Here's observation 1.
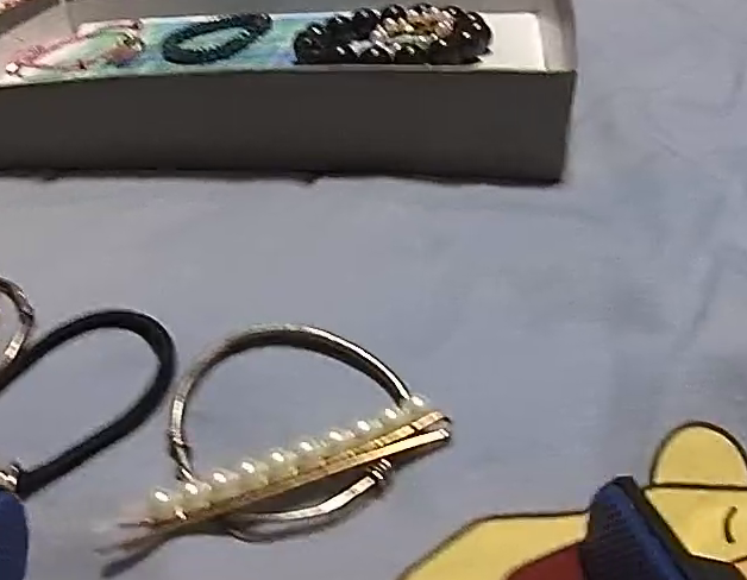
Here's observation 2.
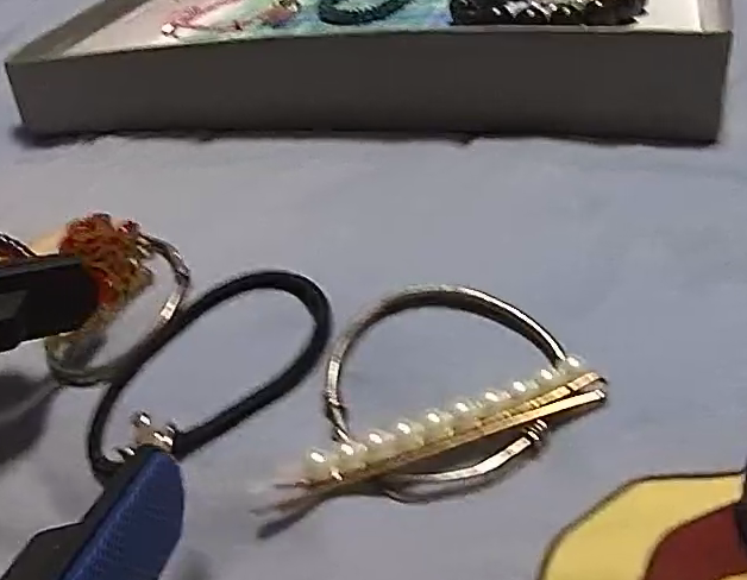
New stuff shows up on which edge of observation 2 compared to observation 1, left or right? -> left
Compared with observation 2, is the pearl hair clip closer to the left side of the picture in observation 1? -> yes
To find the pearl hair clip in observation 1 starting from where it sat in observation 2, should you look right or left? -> left
